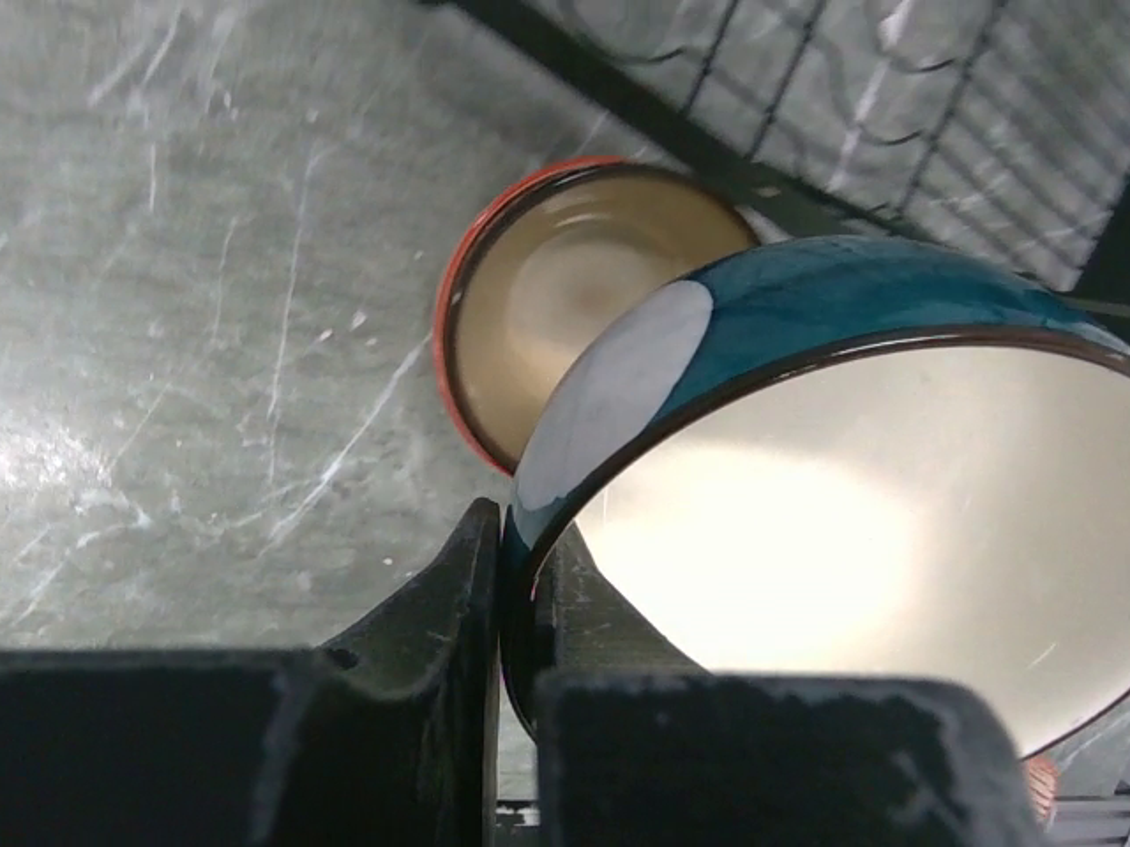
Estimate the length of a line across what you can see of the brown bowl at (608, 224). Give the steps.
True span: about 9.8 cm
Opposite edges: (442, 393), (678, 173)
Span in pixels = sqrt((678 - 442)^2 + (393 - 173)^2) = 323 px
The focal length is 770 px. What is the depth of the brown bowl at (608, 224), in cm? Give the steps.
Depth = focal length * true span / span in pixels = 770 * 9.8 / 323 = 23.4 cm
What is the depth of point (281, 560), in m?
0.30
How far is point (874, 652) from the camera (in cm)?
16.0
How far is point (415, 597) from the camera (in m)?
0.10
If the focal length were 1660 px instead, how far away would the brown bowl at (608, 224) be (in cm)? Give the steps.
Depth = focal length * true span / span in pixels = 1660 * 9.8 / 323 = 50.4 cm
